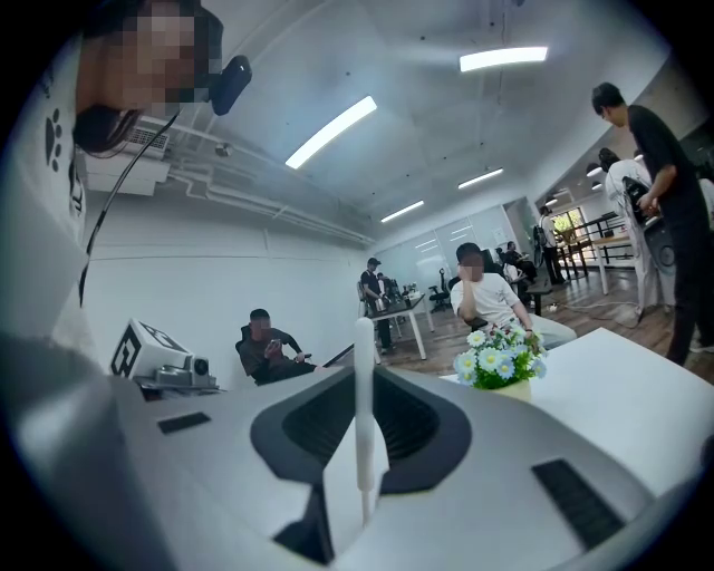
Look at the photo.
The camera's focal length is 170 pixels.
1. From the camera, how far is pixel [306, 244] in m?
Somewhere near 3.37 m.
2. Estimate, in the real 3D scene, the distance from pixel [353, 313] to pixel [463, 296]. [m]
I'd say 3.22 m.
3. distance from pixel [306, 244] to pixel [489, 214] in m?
The distance is about 4.99 m.
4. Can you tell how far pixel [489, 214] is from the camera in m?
Estimated at 3.98 m.
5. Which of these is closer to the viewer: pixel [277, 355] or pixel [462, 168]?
Pixel [277, 355], I think.
